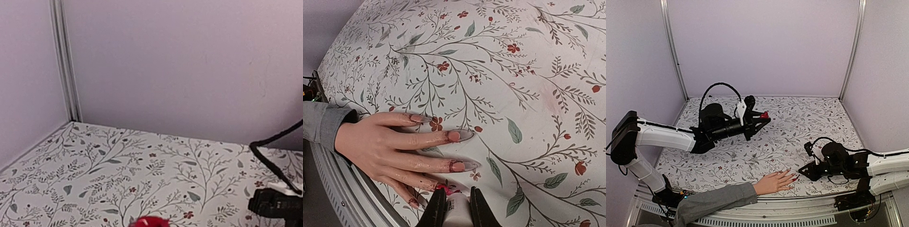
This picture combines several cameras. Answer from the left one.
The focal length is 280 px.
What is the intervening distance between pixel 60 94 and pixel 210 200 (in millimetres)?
563

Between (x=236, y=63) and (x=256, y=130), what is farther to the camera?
(x=256, y=130)

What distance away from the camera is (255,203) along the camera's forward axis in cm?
24.0

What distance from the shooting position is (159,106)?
0.762 meters

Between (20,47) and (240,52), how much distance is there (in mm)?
554

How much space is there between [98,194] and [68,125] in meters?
0.352

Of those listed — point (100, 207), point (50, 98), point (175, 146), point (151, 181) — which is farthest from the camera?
point (50, 98)

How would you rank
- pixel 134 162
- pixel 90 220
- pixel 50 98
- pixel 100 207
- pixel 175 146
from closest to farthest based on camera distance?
pixel 90 220 → pixel 100 207 → pixel 134 162 → pixel 175 146 → pixel 50 98

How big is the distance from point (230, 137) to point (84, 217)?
440mm

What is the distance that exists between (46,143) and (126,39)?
35.8cm

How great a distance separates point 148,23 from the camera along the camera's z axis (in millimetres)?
678

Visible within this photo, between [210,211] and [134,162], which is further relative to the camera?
[134,162]

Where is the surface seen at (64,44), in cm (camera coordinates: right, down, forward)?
(-26.1, -20.8, 78.4)

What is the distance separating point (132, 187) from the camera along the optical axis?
0.526 metres

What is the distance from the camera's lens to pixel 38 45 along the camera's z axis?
2.329ft

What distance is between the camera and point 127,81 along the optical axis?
76.9 centimetres

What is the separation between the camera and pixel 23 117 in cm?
68.6

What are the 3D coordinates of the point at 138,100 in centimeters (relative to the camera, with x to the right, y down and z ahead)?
(-3.6, -3.6, 78.2)

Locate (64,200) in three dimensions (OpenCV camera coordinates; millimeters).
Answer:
(-169, 170, 497)

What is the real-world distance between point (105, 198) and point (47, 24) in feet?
1.721

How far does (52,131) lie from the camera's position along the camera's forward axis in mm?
780

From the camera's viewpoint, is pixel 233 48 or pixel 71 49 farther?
pixel 71 49

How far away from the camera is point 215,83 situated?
67.6 centimetres
